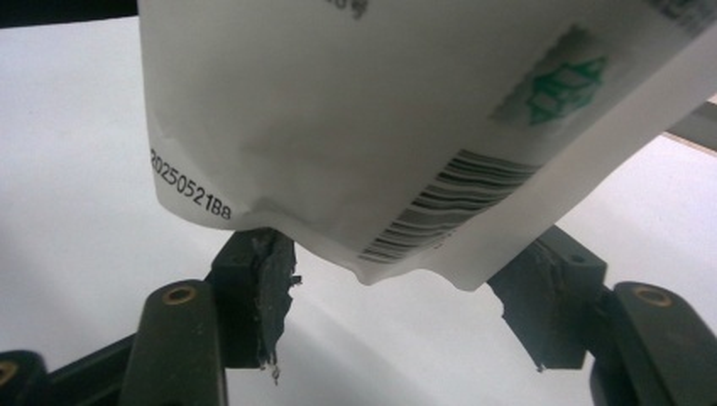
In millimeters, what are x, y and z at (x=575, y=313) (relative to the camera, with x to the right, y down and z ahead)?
(42, 21, 70)

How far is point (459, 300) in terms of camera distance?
16.9 centimetres

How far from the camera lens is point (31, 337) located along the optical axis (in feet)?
0.41

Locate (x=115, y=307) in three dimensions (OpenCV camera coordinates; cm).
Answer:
(-9.1, 3.9, 13.7)

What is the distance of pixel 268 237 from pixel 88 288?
0.11 m

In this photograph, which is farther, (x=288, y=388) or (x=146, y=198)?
(x=146, y=198)

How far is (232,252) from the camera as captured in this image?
0.243 ft

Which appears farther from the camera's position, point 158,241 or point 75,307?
point 158,241

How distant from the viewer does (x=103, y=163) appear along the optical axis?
0.619 feet

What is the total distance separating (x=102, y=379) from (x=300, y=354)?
0.08 metres

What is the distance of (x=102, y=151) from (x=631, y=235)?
311 mm

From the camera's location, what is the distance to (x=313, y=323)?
0.482ft

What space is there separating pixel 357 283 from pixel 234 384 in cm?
6.6

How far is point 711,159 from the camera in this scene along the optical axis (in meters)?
0.33

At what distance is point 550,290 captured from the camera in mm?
71

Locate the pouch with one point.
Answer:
[355, 127]

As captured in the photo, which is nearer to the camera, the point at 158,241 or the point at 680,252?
the point at 158,241

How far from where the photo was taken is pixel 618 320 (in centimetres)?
6.2
